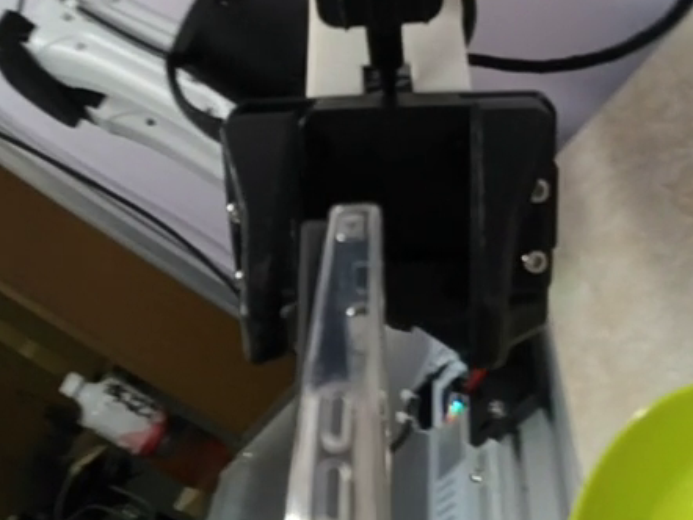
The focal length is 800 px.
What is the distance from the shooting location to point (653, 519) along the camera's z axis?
0.347 meters

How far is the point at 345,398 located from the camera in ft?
0.351

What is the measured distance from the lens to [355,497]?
0.304 ft

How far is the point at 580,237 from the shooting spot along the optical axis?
587 millimetres

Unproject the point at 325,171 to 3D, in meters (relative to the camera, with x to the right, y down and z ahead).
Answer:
(-0.006, -0.026, 0.232)

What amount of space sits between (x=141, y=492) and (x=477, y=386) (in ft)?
10.662

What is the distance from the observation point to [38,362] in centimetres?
563.0

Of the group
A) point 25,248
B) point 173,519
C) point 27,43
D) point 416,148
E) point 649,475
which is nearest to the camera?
point 416,148

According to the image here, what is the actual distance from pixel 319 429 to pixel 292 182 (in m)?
0.120

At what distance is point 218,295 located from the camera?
33.39 inches

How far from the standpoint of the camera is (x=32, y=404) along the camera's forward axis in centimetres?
549.6

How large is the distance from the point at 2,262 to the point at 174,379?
460 millimetres

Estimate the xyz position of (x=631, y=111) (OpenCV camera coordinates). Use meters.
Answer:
(0.232, -0.119, 0.624)

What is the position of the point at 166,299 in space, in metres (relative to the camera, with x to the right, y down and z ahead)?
(-0.400, 0.090, 1.757)

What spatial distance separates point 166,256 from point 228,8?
0.561m

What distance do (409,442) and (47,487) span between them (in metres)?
5.351

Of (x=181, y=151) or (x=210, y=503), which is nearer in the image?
(x=181, y=151)

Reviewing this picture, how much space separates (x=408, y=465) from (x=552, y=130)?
444 millimetres

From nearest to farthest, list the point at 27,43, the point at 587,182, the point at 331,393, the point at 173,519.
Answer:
the point at 331,393
the point at 27,43
the point at 587,182
the point at 173,519

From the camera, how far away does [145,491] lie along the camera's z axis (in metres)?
3.509

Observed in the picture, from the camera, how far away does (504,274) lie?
173 mm

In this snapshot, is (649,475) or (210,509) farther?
(210,509)

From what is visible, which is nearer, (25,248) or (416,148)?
(416,148)
